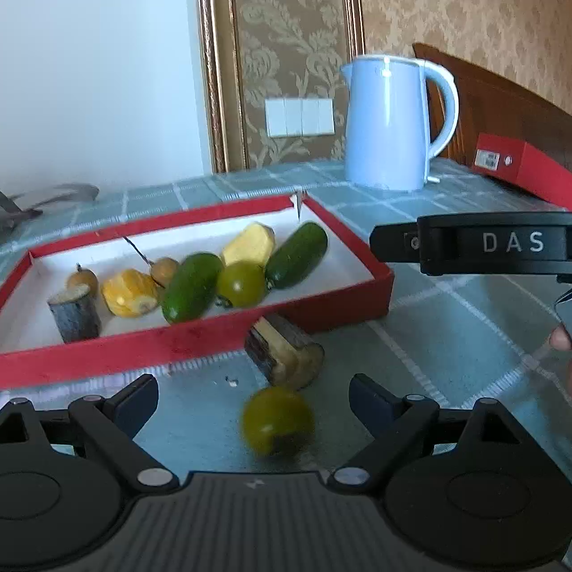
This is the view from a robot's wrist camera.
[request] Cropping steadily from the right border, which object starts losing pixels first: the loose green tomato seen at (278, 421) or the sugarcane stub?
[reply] The loose green tomato
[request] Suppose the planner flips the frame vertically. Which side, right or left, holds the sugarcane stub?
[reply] Left
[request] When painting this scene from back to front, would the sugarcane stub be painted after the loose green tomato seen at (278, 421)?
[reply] No
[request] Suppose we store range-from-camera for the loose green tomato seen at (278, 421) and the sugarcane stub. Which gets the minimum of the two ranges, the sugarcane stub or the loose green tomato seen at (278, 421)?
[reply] The loose green tomato
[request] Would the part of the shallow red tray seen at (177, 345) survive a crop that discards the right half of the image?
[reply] Yes
